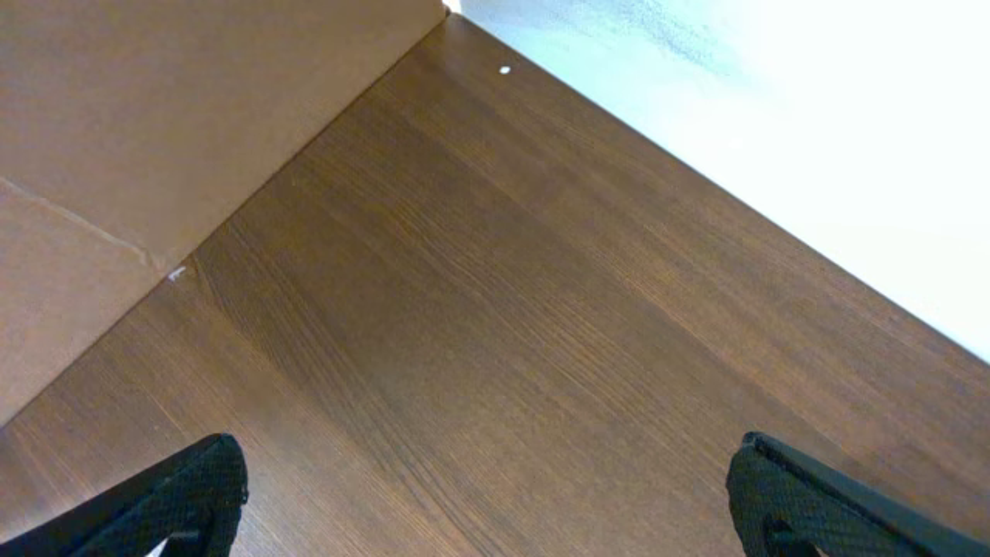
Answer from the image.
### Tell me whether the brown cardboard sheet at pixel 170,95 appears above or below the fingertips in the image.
above

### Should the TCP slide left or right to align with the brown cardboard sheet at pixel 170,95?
left

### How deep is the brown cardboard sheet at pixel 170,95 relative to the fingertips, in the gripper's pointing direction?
around 34.8 cm

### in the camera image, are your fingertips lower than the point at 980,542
no

